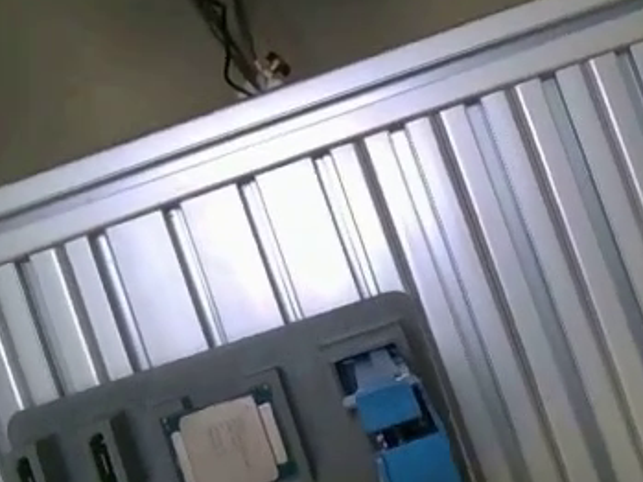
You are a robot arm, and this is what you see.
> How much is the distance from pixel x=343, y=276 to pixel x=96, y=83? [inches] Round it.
40 in
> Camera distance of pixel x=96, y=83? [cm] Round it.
125 cm
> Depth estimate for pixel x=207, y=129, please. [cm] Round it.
36 cm
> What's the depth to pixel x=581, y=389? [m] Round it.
0.35 m
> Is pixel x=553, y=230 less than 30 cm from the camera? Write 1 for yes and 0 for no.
0
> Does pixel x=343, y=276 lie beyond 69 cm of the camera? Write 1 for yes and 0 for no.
0
